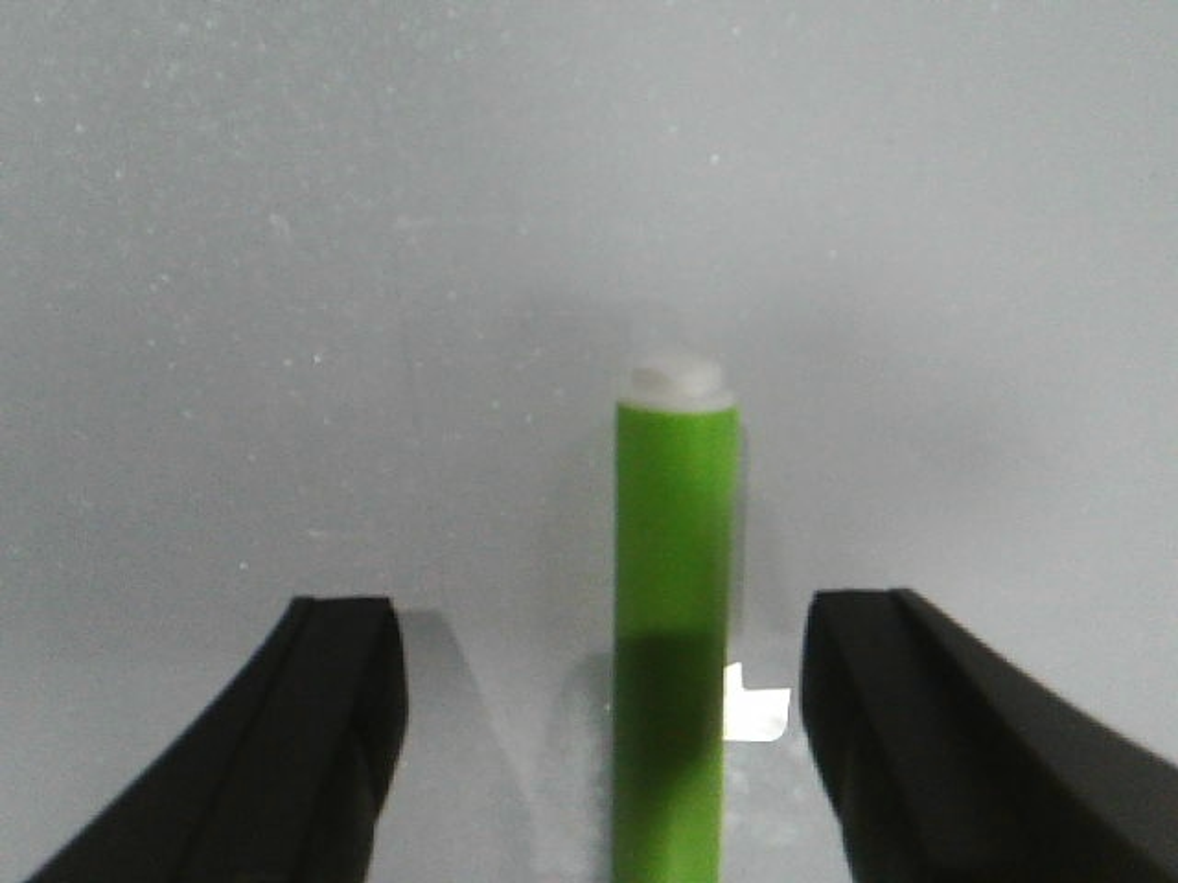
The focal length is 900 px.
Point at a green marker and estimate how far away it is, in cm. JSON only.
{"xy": [676, 409], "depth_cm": 11.4}
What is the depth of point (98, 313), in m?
0.118
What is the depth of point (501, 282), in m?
0.120
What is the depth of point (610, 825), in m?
0.133
